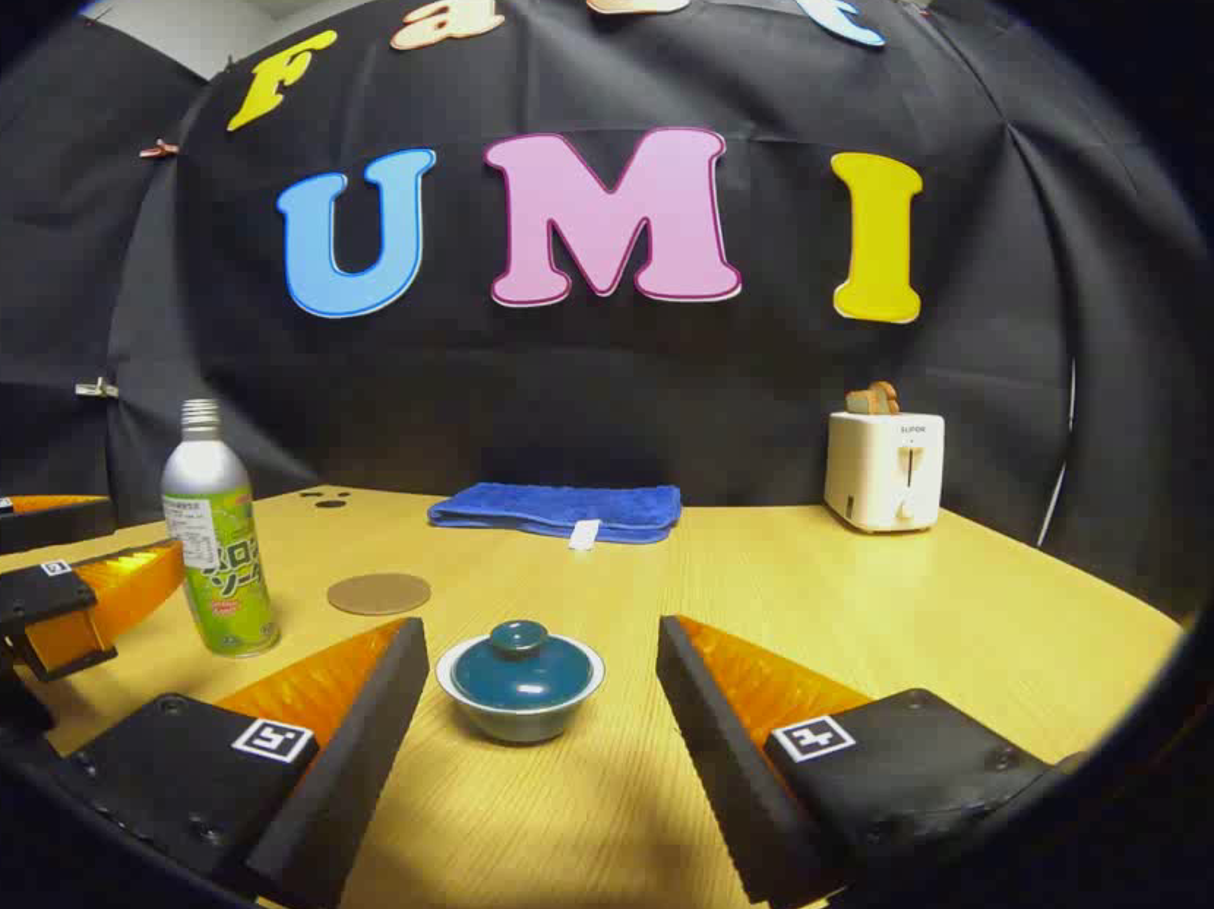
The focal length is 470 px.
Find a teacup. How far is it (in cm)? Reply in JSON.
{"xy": [521, 687], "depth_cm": 17.4}
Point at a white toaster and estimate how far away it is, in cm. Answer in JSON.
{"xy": [885, 471], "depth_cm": 45.8}
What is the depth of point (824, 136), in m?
0.495
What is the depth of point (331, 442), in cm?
84.4
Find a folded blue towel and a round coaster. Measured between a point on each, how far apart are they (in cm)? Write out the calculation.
Folded blue towel: at (555, 510), depth ≈ 66.3 cm
Round coaster: at (379, 594), depth ≈ 38.8 cm
Gap in the image plane ≈ 17.3 cm
Depth gap = 66.3 − 38.8 = 27.5 cm
Total distance = √(gap in the image plane² + depth gap²) = √(17.3² + 27.5²) = 32.5 cm
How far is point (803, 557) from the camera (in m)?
0.446
